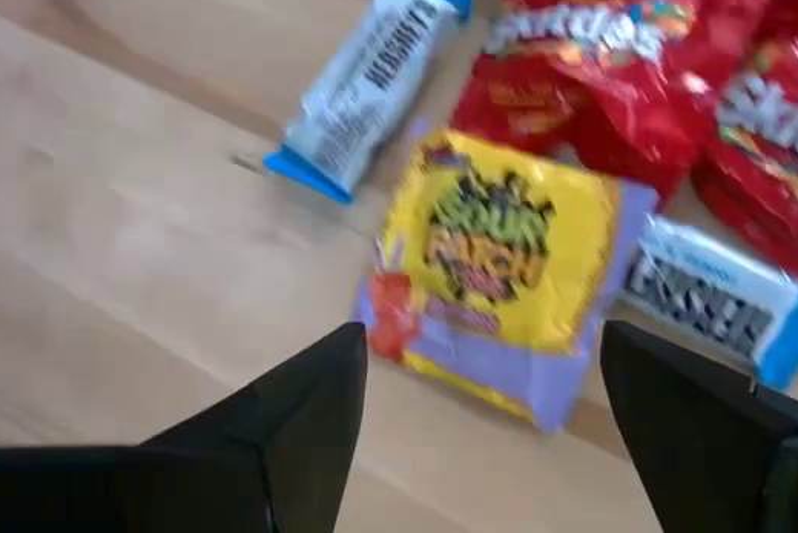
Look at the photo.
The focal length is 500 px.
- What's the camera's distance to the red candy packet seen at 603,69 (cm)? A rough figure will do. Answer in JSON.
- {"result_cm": 14}
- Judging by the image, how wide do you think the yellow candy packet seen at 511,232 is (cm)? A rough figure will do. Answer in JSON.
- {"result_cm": 8}
